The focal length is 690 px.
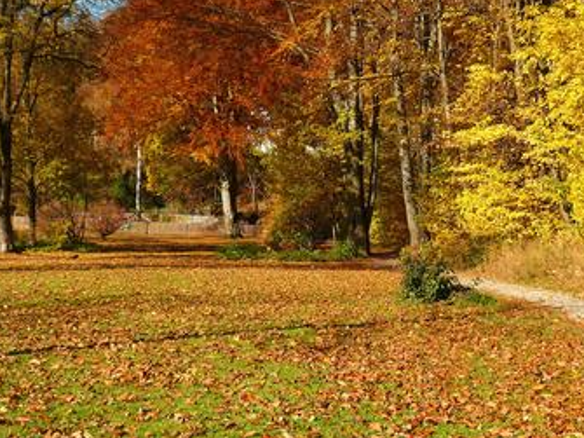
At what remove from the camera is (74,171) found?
98.7 feet

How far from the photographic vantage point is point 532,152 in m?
16.5

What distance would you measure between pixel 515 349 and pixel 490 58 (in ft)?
46.6

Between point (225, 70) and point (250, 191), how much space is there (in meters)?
24.6

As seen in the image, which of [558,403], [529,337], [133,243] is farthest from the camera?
[133,243]

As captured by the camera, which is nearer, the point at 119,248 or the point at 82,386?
the point at 82,386

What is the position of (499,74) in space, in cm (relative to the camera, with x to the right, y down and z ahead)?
(555, -387, 1780)

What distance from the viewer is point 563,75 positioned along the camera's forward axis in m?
14.5

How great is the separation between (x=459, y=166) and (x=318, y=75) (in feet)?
20.9

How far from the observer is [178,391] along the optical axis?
7.60m

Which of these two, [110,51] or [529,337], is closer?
[529,337]

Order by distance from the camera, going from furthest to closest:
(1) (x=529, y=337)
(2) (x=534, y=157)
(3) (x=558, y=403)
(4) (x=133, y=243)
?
1. (4) (x=133, y=243)
2. (2) (x=534, y=157)
3. (1) (x=529, y=337)
4. (3) (x=558, y=403)

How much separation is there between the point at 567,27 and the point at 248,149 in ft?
62.5

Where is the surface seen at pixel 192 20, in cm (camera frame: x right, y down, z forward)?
(-367, -743, 2581)

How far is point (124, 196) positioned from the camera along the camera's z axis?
5308 cm

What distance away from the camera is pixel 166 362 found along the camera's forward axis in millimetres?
8891

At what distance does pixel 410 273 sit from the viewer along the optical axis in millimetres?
13621

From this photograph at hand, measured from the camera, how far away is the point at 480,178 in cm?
1833

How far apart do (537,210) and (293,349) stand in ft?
36.2

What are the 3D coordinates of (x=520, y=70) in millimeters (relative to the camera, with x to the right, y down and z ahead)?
(6189, -4017, 17970)

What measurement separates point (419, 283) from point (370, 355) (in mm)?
4500

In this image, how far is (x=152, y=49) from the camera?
26.9m

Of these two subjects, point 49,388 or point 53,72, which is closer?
point 49,388
